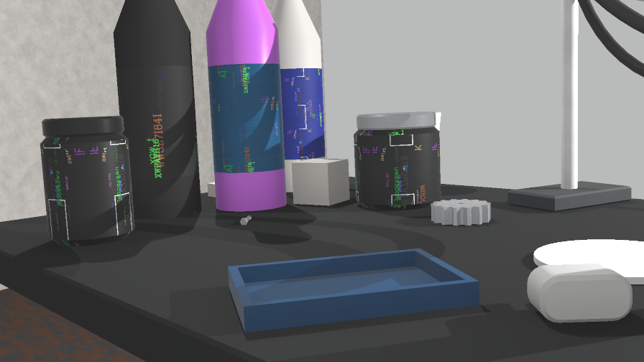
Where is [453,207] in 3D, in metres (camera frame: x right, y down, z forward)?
(0.111, 0.023, 0.563)

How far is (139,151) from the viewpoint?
2.150 feet

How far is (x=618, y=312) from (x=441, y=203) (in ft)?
0.921

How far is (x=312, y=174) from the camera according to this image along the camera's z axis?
706 millimetres

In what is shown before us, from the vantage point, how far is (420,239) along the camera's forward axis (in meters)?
0.515

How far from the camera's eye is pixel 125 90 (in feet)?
2.146

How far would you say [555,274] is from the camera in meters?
0.316

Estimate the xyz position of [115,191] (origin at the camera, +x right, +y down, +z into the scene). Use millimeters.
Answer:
(-170, 9, 548)

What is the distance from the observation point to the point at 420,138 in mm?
644

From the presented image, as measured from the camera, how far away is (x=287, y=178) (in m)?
0.817

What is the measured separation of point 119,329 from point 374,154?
333 mm

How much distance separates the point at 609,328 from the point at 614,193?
368 millimetres

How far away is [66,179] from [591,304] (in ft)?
1.319

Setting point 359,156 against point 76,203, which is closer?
point 76,203

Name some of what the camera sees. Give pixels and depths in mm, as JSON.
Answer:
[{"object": "tray", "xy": [346, 280], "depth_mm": 395}, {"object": "plug", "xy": [579, 293], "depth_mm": 312}, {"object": "jar", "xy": [87, 180], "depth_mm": 534}]

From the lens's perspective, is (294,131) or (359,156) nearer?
(359,156)

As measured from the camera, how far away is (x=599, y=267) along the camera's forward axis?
325mm

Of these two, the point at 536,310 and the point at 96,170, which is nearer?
the point at 536,310
